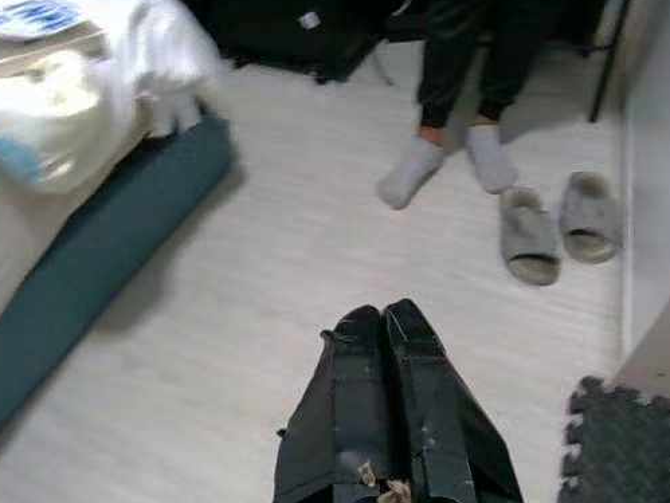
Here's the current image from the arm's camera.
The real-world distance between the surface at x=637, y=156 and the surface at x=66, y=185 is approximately 108.6 centimeters.
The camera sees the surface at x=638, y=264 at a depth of 92.8 centimeters.
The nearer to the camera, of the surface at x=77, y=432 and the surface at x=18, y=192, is the surface at x=18, y=192.
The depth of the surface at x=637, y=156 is 115.3 centimeters.
